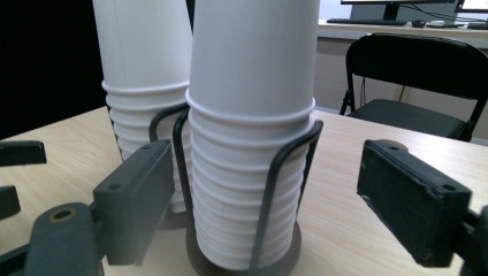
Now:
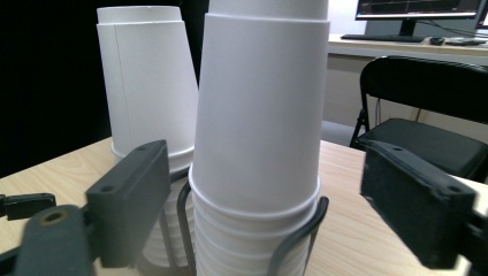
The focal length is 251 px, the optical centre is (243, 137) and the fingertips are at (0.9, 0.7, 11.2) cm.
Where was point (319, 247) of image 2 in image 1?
[310, 194]
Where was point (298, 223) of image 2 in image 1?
[294, 134]
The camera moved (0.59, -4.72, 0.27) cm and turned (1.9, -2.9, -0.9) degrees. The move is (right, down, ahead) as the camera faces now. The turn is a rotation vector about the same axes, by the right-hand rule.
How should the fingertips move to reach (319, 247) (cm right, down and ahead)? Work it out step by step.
Same point in image 1: (310, 194)
Lens distortion: small
Without the rotation = (310, 194) rotated by (-1.9, 2.9, 0.9) degrees = (323, 205)
Disparity in y = 205 - 247 = -42 px
Pixels from centre = 205 - 137 = 68 px
Depth = (focal length * move down - pixels from centre * move ahead) / disparity = (251 * (-4.72) - 68 * 0.27) / (-42) = (-1184.72 - 18.36) / (-42) = -1203.08 / (-42) = 28.6 cm
Right of the camera ~ 8.7 cm
Down from the camera ~ 12.7 cm
Offset = (right, down, depth) - fingertips = (8.7, 12.7, 28.6) - (0.9, 0.7, 11.2) = (7.8, 12.0, 17.4) cm
Is that point where the fingertips would close? no
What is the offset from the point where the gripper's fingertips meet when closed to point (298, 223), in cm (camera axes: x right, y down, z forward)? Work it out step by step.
Same point in image 1: (294, 134)
Lens distortion: small
Without the rotation = (294, 134) rotated by (-1.9, 2.9, 0.9) degrees = (307, 143)
Disparity in y = 143 - 223 = -80 px
Pixels from centre = 143 - 137 = 6 px
Depth = (focal length * move down - pixels from centre * move ahead) / disparity = (251 * (-4.72) - 6 * 0.27) / (-80) = (-1184.72 - 1.62) / (-80) = -1186.34 / (-80) = 14.8 cm
Right of the camera = (x - centre x) * depth / focal length = (298 - 243) * 14.8 / 251 = 3.2 cm
Down from the camera = (y - centre y) * depth / focal length = (223 - 137) * 14.8 / 251 = 5.1 cm
Offset = (right, down, depth) - fingertips = (3.2, 5.1, 14.8) - (0.9, 0.7, 11.2) = (2.3, 4.4, 3.6) cm
Is that point where the fingertips would close? no
